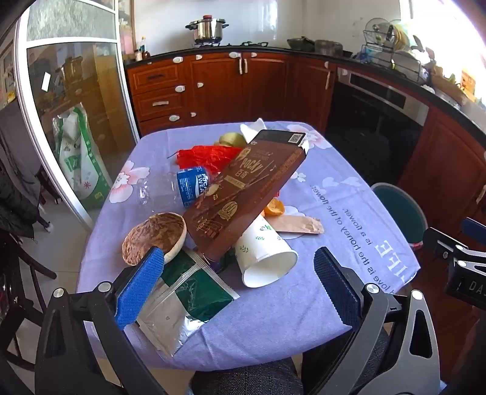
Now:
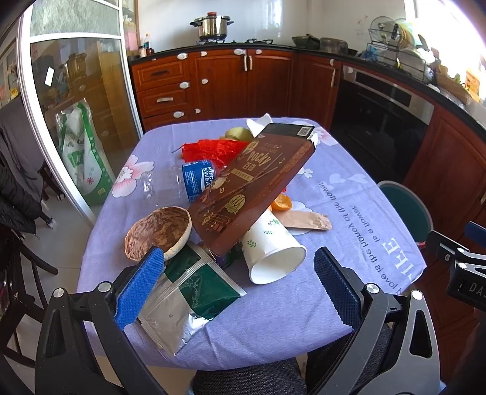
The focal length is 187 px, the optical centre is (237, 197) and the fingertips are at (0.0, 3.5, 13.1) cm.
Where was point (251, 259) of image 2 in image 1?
[243, 264]
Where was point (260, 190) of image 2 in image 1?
[252, 197]
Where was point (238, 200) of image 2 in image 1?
[230, 207]
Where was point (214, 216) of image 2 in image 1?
[208, 222]
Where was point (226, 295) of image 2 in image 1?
[220, 298]
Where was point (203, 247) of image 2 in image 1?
[197, 252]
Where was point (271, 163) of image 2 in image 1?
[262, 170]
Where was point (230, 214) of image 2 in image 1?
[222, 220]
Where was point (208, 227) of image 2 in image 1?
[202, 233]
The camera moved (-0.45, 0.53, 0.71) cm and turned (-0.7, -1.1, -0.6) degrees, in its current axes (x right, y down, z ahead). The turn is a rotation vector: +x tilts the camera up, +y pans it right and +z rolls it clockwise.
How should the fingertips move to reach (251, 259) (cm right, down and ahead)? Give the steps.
In image 1: (243, 264)
Lens distortion: small
With the camera's turn undone = (243, 264) rotated by (0.7, 1.1, 0.6) degrees = (246, 262)
Parallax in x = 246 - 251 = -5 px, too small to triangulate
Estimated depth ≈ 17.7 cm
Right of the camera ≈ 1.4 cm
Down from the camera ≈ 6.1 cm
Offset = (right, down, depth) - fingertips = (1.4, 6.1, 17.7) - (0.0, 3.5, 13.1) = (1.4, 2.6, 4.6) cm
Would the fingertips close on that exact spot? no
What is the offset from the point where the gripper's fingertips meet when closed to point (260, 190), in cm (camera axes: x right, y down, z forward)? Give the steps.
In image 1: (252, 197)
Lens distortion: small
With the camera's turn undone = (252, 197) rotated by (0.7, 1.1, 0.6) degrees = (256, 195)
Parallax in y = 195 - 190 = 5 px, too small to triangulate
Estimated depth ≈ 19.8 cm
Right of the camera = (x - centre x) × depth / focal length = (260 - 237) × 19.8 / 187 = 2.4 cm
Down from the camera = (y - centre y) × depth / focal length = (190 - 197) × 19.8 / 187 = -0.7 cm
Offset = (right, down, depth) - fingertips = (2.4, -0.7, 19.8) - (0.0, 3.5, 13.1) = (2.4, -4.2, 6.7) cm
Would the fingertips close on that exact spot? no
